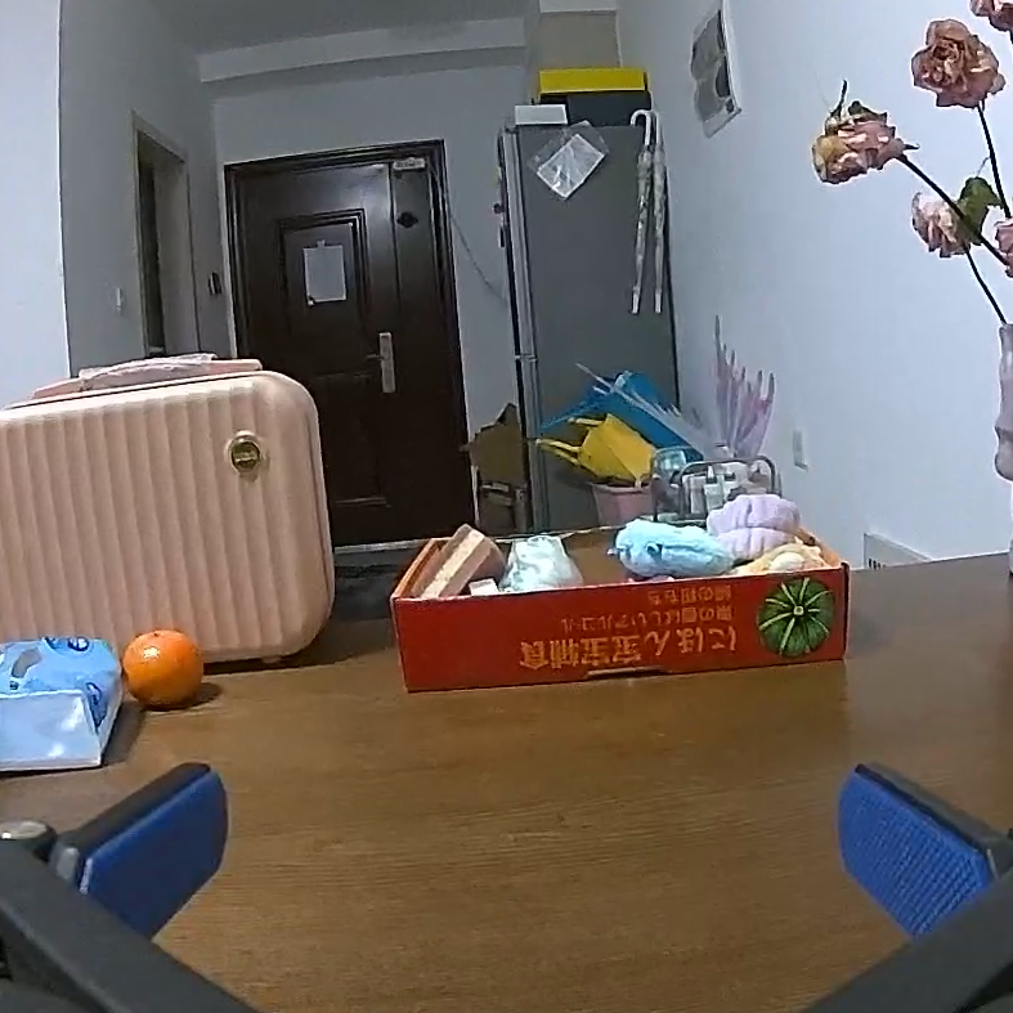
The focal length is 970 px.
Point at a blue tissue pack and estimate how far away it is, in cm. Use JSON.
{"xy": [43, 707], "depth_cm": 56.6}
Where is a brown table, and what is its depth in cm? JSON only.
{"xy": [542, 784], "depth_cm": 53.0}
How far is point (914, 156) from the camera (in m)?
1.441
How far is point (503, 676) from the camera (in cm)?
69.5
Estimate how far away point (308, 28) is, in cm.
426.9
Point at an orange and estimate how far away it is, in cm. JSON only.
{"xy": [162, 668], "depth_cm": 68.4}
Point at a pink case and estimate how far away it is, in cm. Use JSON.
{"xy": [149, 520], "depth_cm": 73.8}
